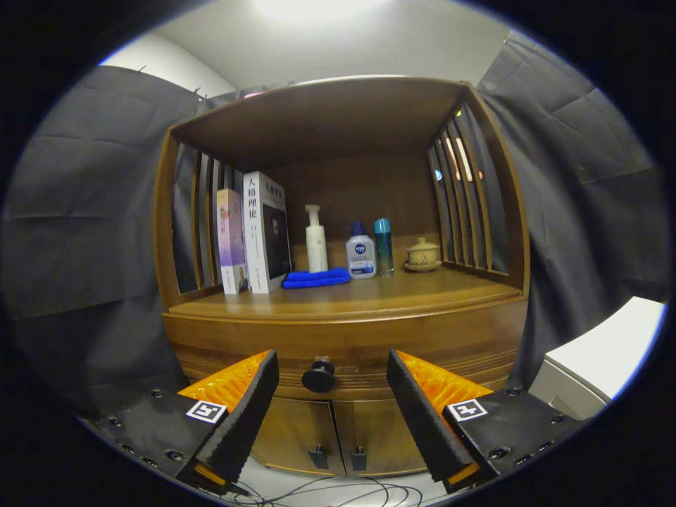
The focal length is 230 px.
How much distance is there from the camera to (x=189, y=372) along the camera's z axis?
10.95 inches

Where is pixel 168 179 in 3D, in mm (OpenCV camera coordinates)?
(-311, -162, 319)

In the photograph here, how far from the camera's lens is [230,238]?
43.6 centimetres

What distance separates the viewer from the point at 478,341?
237 mm

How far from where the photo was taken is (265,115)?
0.351m

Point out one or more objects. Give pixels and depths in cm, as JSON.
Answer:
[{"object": "folded blue cloth", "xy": [316, 278], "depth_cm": 46.5}, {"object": "round knob", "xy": [318, 375], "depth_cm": 21.3}, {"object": "closed drawer", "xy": [374, 345], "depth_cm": 25.0}, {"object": "countertop", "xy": [416, 289], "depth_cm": 35.9}, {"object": "squat blue-capped bottle", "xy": [360, 252], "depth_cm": 50.5}, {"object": "white pump bottle", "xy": [315, 243], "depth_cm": 53.0}]

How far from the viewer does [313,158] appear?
2.002ft

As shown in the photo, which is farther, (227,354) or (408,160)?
(408,160)

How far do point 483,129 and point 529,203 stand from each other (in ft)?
2.877

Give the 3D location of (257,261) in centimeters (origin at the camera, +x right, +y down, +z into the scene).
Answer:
(-15.8, 1.7, 43.5)

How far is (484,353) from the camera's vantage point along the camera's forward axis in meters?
0.235

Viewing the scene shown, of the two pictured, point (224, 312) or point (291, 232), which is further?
point (291, 232)

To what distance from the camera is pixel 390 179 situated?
611 mm

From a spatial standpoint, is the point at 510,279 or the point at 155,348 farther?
the point at 155,348

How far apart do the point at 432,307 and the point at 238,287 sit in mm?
372

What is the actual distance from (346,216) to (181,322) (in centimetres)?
49.4

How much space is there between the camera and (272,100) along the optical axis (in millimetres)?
308

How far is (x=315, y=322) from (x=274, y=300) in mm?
131
